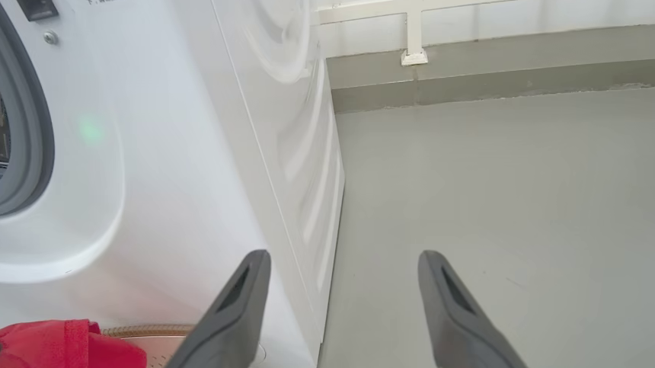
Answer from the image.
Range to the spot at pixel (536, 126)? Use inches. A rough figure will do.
35 in
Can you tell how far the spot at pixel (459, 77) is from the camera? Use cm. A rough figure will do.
101 cm
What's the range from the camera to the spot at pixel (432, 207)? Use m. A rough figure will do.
0.72 m
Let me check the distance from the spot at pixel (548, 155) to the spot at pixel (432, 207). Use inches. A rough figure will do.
11 in
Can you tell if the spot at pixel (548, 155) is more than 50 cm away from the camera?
yes
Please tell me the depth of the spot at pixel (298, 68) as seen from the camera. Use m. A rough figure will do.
0.47 m
